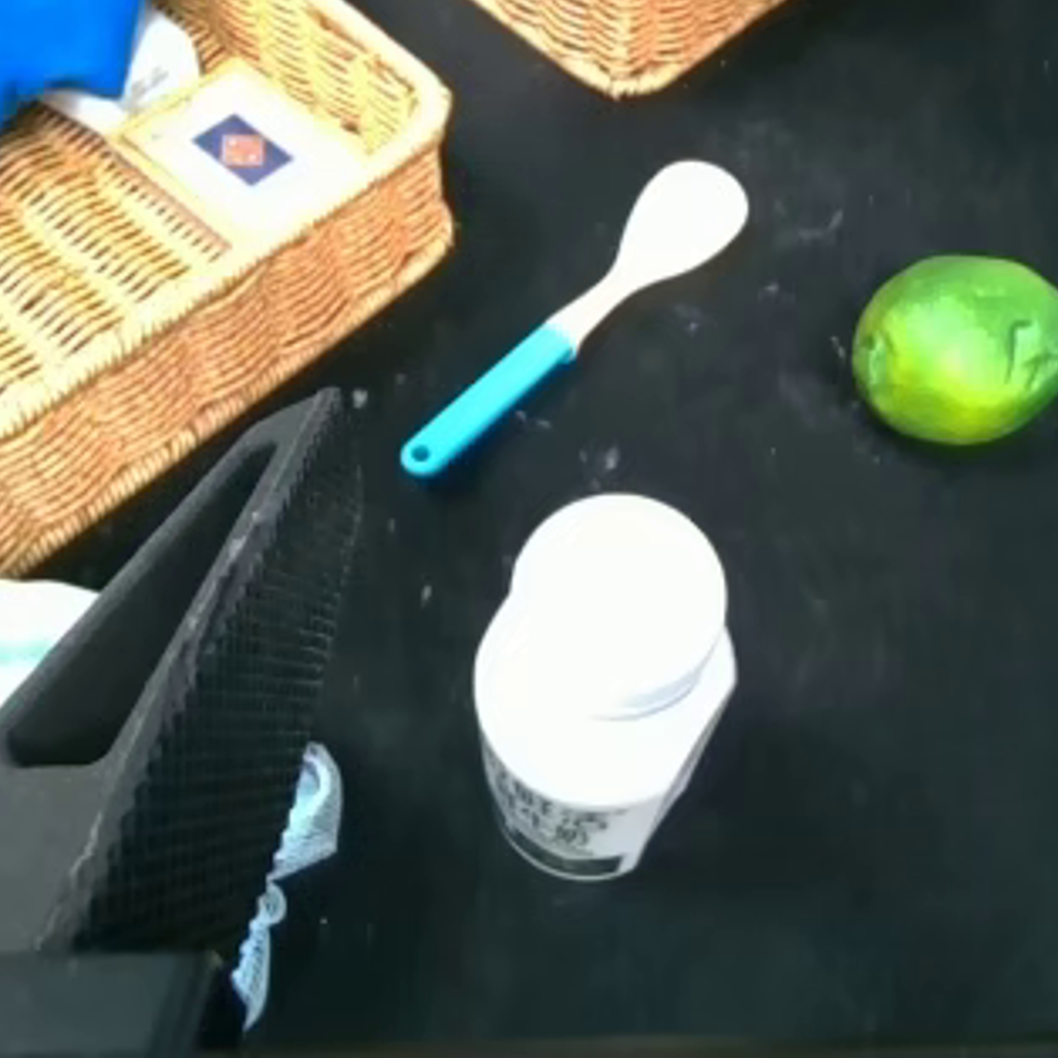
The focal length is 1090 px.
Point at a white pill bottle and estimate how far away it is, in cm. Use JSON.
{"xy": [604, 668], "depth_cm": 19.7}
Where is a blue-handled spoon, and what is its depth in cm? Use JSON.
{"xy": [695, 203], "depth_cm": 43.8}
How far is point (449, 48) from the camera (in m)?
0.476
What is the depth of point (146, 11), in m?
0.403
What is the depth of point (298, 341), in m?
0.378
